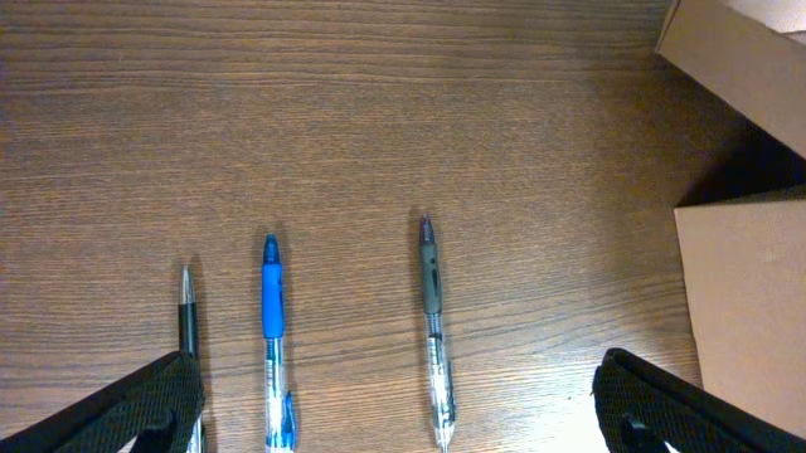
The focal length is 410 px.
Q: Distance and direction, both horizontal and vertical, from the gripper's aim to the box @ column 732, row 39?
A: 16.5 centimeters right and 6.8 centimeters up
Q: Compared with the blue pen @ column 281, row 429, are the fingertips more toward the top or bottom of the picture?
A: Top
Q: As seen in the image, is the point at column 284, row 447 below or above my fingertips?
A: Below
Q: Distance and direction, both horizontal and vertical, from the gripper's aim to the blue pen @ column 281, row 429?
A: 6.9 centimeters left and 13.1 centimeters down
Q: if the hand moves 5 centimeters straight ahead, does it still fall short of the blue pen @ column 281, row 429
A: Yes
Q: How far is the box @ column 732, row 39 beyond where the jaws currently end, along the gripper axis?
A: 15.3 centimeters
